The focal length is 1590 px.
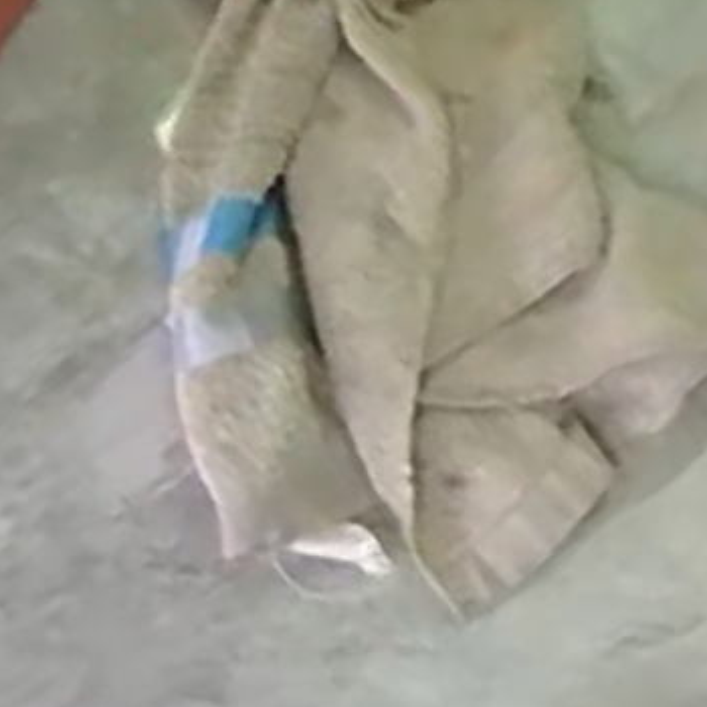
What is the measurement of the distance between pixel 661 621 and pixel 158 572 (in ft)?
0.552

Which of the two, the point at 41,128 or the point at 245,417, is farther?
the point at 41,128

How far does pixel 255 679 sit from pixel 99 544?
69 mm

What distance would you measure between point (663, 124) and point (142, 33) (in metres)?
0.198

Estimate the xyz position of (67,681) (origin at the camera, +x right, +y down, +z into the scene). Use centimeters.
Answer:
(-9.4, 10.7, 52.7)

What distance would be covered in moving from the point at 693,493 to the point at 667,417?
29 millimetres

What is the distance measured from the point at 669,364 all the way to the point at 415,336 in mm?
89

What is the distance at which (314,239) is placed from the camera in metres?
0.548

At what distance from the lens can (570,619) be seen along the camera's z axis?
0.543 meters

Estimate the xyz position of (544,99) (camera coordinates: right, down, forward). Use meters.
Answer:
(0.068, -0.090, 0.566)

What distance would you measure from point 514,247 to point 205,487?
0.134 m

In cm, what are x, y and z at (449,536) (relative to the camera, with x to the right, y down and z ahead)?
(3.2, 6.0, 53.9)

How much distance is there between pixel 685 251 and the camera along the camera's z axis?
1.807ft

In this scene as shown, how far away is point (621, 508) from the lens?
553mm

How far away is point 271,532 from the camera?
1.735 feet

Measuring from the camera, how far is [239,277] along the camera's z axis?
0.533 metres

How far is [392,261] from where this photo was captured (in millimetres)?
543

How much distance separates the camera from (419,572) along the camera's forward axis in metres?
0.540

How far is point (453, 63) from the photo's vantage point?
0.569 m
